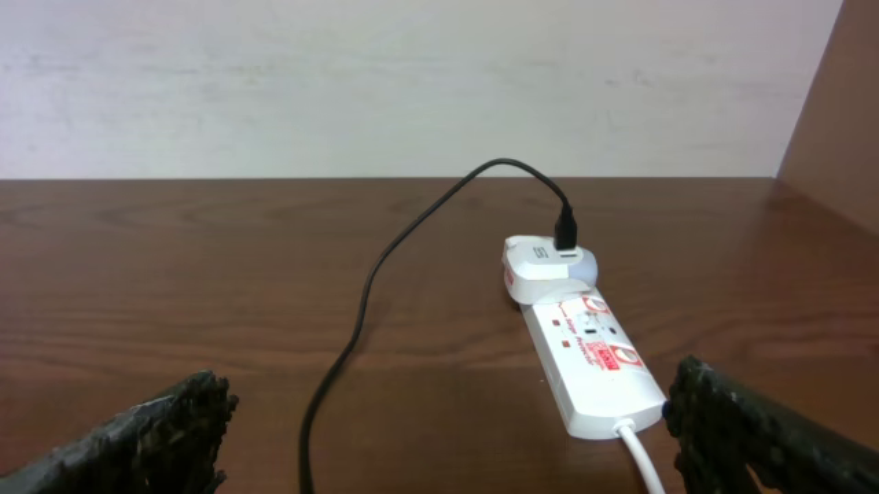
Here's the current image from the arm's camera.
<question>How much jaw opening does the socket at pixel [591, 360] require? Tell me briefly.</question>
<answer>Maybe 65 mm.</answer>
